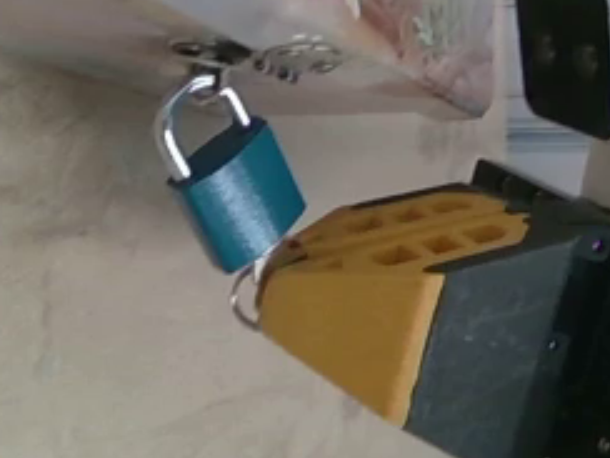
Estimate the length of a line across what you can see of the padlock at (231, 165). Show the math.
Real size ≈ 2.3 cm
Edge pixels: (178, 194), (275, 142)
Size in the image = √((275 − 178)² + (194 − 142)²) = 110 px
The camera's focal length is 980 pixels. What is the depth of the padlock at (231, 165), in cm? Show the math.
Distance = focal length × real size ÷ size in the image = 980 × 2.3 ÷ 110 = 20.5 cm
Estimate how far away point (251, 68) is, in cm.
19.6
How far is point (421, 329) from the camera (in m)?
0.20
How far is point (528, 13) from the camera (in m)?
0.26
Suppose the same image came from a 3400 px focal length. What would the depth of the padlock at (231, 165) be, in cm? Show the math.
Distance = focal length × real size ÷ size in the image = 3400 × 2.3 ÷ 110 = 71.1 cm
